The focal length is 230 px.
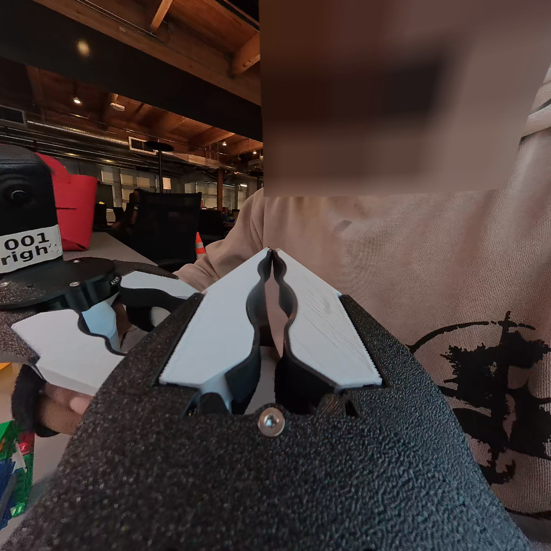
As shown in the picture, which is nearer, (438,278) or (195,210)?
(438,278)

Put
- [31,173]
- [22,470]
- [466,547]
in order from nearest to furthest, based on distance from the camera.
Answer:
[466,547] < [31,173] < [22,470]

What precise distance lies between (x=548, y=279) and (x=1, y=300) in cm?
35.6

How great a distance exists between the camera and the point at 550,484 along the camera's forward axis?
152mm

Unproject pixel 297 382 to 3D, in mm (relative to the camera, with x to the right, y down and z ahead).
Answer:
(7, 34, 73)

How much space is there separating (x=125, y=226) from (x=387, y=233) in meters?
1.619

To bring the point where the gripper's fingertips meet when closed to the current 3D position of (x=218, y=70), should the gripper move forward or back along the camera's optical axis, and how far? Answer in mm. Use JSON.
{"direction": "forward", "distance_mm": 3484}

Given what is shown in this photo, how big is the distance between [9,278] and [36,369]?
9.6 centimetres

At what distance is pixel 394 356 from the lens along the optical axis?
0.235ft

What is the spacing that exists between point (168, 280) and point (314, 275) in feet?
0.411

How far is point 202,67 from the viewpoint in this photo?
137.11 inches

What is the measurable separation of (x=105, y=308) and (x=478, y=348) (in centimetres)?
29.2

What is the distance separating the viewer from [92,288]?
0.168 m

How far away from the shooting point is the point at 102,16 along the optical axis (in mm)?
2687

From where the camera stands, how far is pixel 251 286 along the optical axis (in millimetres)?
101

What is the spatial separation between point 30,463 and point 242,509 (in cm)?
24.5

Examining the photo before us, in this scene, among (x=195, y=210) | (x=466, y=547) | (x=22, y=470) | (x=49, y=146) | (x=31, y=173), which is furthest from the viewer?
(x=49, y=146)

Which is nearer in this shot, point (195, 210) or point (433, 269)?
point (433, 269)

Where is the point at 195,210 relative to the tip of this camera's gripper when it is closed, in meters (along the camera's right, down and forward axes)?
(-0.447, -0.348, 1.135)

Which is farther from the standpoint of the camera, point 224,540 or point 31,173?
point 31,173

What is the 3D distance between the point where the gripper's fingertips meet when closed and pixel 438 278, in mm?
152

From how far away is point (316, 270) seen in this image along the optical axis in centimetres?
29.2

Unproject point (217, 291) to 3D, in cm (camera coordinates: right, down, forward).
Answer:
(-2.5, 0.7, 9.8)

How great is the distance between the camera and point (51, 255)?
18.1 cm

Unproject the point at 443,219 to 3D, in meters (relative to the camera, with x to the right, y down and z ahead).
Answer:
(0.149, -0.050, 0.206)

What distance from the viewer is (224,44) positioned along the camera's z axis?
349.9 cm

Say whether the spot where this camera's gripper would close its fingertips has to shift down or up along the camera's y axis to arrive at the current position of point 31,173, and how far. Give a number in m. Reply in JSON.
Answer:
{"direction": "up", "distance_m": 0.049}
